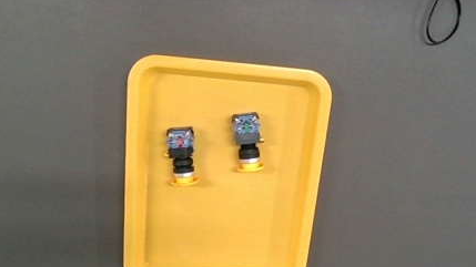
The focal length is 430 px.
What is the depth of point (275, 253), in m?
0.655
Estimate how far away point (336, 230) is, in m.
0.647
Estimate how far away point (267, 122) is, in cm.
60.0
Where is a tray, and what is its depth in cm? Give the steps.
Location: (229, 238)
Opposite edges: (124, 168), (318, 188)
Span in pixels = sqrt((318 - 124)^2 + (188 - 168)^2) = 195 px
Real span: about 27.0 cm
Depth = focal length * real span / span in pixels = 430 * 27.0 / 195 = 59.5 cm
